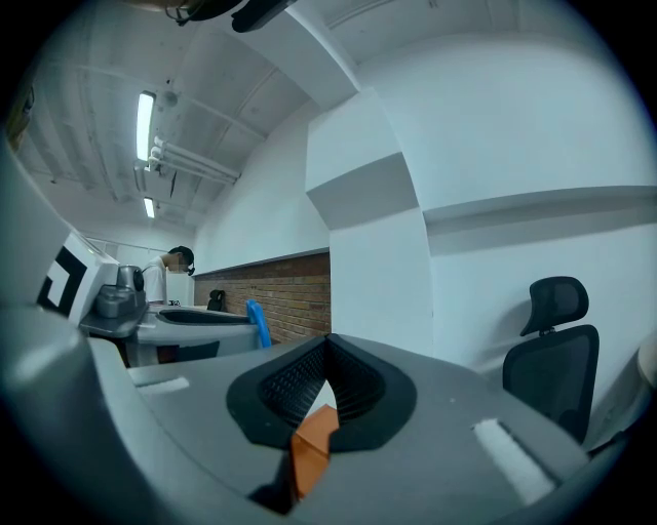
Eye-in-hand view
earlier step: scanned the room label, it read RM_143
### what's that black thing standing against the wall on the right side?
an office chair with a headrest

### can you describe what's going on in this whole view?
it's a fisheye view of a white-walled room with a grey surface up close and a dark, ribbed opening in the middle that has an orange-brown piece in front of it. a person in a white top is looking down in the background on the left, near a stretch of brick wall. long lights hang from the ceiling and there's an empty chair on the right.

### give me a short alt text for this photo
fisheye view of a white room with a grey device in the foreground and a person working in the background.

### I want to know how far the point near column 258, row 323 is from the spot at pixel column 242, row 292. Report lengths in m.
1.77 metres.

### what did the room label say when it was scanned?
the room label read RM_143.

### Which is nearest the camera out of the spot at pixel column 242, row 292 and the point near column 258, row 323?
The point near column 258, row 323.

